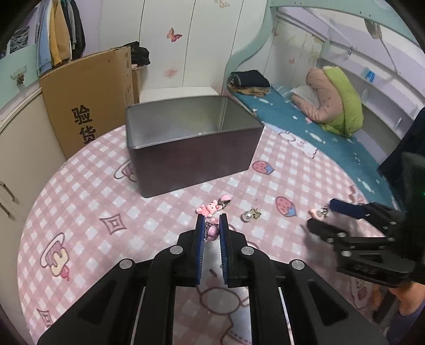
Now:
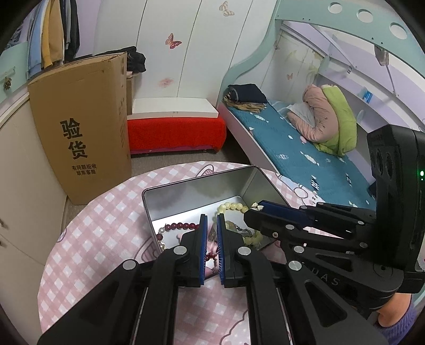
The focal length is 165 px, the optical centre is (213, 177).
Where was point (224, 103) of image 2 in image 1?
[228, 89]
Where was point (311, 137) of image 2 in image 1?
[316, 117]
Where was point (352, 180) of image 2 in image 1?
[361, 159]
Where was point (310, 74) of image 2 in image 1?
[312, 58]
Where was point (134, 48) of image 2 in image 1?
[137, 43]
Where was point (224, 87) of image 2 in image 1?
[227, 75]
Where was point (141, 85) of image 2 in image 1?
[147, 77]
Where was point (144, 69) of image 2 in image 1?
[148, 62]
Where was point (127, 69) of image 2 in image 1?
[132, 62]
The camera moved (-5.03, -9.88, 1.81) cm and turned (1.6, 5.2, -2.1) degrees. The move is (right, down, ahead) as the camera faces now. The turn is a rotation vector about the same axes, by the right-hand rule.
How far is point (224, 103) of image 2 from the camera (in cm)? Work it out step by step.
Same point in image 1: (228, 89)
Lens distortion: too large to triangulate
Estimated depth ≈ 133.9 cm
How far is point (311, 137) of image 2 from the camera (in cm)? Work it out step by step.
Same point in image 1: (316, 117)
Lens distortion: too large to triangulate
Estimated depth ≈ 117.4 cm
